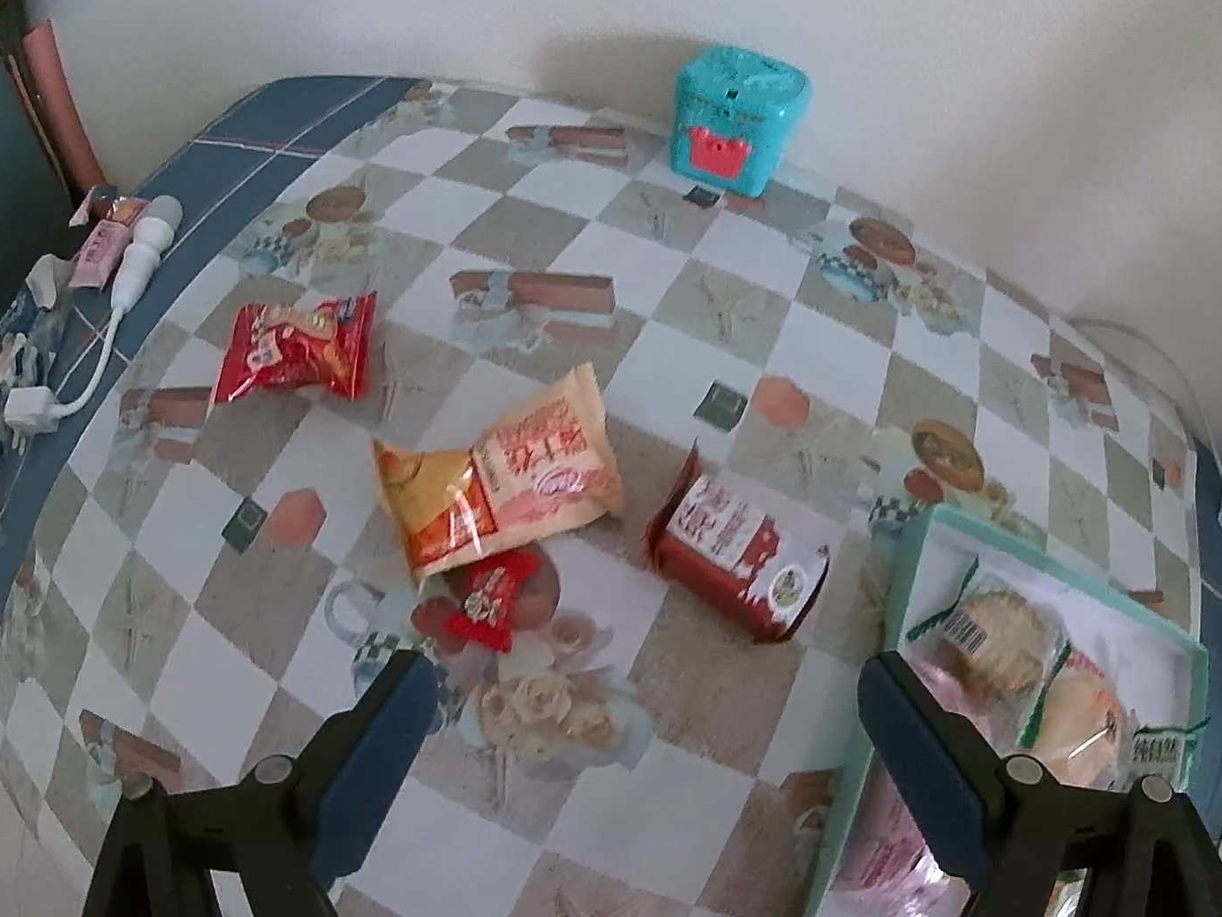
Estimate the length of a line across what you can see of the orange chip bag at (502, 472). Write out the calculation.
Actual size ≈ 9.3 cm
Endpoints: (388, 511), (607, 438)
Size in pixels = √((607 − 388)² + (511 − 438)²) = 231 px
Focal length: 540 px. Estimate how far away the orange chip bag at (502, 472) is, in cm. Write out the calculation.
Distance = focal length × actual size / size in pixels = 540 × 9.3 / 231 = 21.7 cm
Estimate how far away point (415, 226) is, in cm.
28.9
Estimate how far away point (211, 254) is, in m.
0.269
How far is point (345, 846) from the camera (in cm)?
6.3
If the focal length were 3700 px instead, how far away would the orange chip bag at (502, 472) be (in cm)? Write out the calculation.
Distance = focal length × actual size / size in pixels = 3700 × 9.3 / 231 = 149.0 cm
